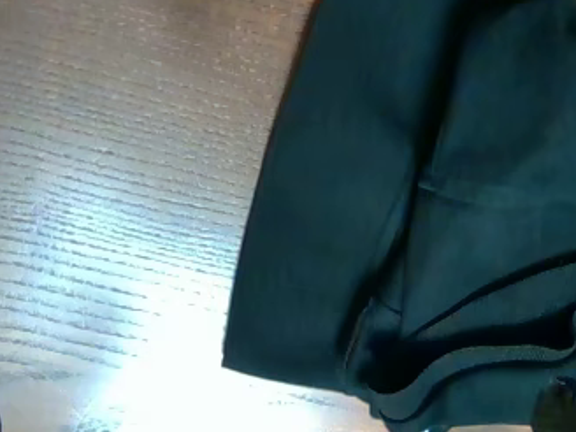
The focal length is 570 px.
Q1. How far apart, point to point, are the surface at (76, 336) and the surface at (394, 28), in inches?
A1. 7.6 inches

Q2. distance the surface at (95, 353) and the surface at (415, 39)
I need it in inches.
A2. 7.8 inches

Q3. Give the depth of the surface at (76, 336) relative to the camera. I need it in inches.
A3. 10.1 inches

